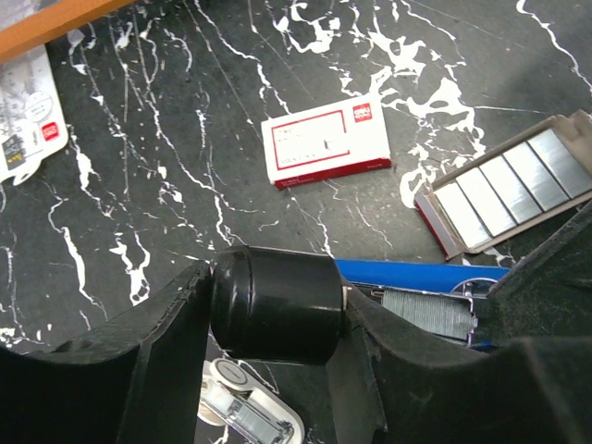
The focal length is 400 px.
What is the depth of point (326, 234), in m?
0.233
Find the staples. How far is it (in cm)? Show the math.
Location: (513, 186)
Edge pixels: (490, 160), (529, 217)
Size in the image = sqrt((529 - 490)^2 + (217 - 160)^2) = 69 px
True size: about 3.4 cm
Depth = focal length * true size / size in the image = 400 * 3.4 / 69 = 19.7 cm
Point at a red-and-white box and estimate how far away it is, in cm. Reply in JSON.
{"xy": [328, 141], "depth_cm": 22.3}
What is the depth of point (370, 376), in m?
0.070
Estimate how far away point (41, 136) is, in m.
0.307
